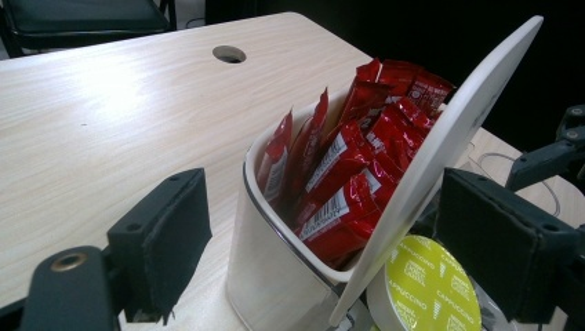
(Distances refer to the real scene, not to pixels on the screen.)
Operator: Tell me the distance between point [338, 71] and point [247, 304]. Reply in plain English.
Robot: Somewhere around 0.407 m.
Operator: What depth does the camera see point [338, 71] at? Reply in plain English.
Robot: Roughly 0.496 m.
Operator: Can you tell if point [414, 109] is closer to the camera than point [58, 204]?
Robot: Yes
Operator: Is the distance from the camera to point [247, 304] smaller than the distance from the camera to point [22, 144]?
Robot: Yes
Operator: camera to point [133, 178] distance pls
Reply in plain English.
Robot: Around 0.266 m.
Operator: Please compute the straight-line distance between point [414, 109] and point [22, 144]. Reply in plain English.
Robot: I get 0.320 m.
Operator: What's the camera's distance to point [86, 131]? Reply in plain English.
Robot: 0.286 m from the camera.
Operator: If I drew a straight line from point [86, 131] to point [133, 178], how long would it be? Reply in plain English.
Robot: My estimate is 0.075 m.
